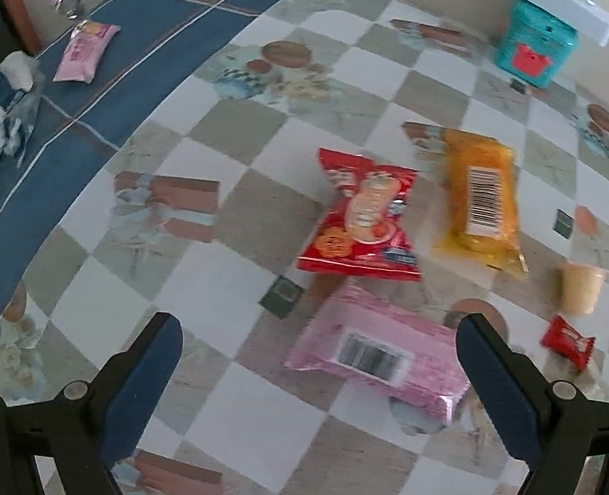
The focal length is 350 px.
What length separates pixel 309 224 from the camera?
24.3 centimetres

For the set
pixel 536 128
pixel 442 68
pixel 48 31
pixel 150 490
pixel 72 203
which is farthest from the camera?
pixel 48 31

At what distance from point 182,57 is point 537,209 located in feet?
1.21

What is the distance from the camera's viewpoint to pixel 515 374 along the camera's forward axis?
74mm

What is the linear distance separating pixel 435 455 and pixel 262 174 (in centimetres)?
23.0

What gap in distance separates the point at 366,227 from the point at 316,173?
79 millimetres

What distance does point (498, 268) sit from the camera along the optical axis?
21.1 cm

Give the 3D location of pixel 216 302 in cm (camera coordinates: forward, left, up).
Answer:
(22.1, 5.7, -3.6)

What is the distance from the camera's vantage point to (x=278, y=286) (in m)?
0.23

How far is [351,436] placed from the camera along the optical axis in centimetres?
19.1

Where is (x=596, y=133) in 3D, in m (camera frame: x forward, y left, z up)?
(0.290, -0.339, 0.124)

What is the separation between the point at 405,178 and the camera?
0.22 metres

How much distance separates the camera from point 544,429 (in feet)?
0.19

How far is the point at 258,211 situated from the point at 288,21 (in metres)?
0.24

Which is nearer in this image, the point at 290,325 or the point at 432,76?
the point at 290,325

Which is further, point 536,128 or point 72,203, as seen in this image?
point 536,128

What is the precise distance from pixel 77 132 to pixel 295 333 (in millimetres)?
271

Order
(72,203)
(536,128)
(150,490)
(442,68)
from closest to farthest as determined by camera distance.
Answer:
1. (150,490)
2. (72,203)
3. (536,128)
4. (442,68)

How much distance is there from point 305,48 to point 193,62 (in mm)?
115

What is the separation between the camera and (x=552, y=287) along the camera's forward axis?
0.739ft

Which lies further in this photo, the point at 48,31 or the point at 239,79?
the point at 48,31

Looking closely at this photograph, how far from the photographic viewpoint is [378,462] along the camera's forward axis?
18.4cm

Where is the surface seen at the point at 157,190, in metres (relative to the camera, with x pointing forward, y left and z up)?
(0.251, 0.113, 0.042)
